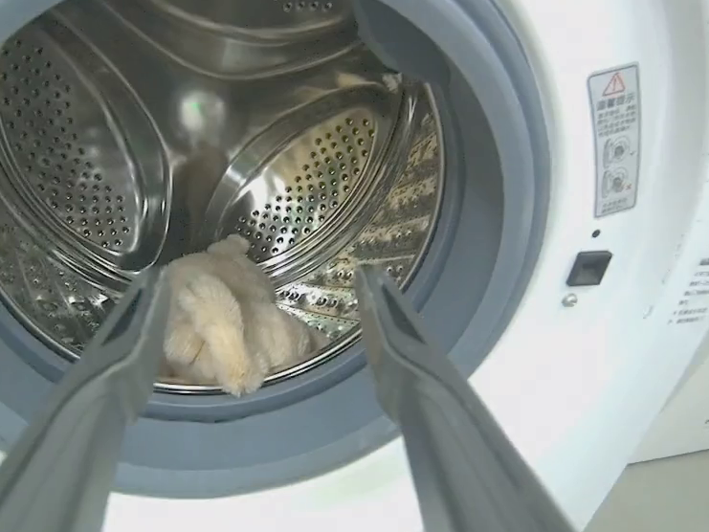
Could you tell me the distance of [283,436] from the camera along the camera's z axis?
33.1 cm

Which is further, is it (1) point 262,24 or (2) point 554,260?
(1) point 262,24

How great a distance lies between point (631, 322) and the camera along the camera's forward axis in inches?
12.52

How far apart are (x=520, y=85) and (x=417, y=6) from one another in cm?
6.4

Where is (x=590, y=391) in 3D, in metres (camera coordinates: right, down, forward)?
(0.152, 0.083, 0.338)

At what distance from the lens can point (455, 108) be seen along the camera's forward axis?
0.840 feet

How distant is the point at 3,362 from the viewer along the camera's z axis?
0.250m

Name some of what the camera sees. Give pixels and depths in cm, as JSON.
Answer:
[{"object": "drum", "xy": [76, 141], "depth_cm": 50.0}]

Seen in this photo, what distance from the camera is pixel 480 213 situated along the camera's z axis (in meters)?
0.281

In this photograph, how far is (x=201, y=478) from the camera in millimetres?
300

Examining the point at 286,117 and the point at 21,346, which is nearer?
the point at 21,346

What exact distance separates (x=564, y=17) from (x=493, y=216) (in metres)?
0.100

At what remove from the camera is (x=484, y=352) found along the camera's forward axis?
31.1 cm

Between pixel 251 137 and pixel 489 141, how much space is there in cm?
40.7

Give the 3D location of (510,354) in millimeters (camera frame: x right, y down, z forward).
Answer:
(98, 57, 325)

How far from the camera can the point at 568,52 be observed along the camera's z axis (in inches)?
8.94

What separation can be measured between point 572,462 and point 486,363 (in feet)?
0.390

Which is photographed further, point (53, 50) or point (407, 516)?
point (53, 50)
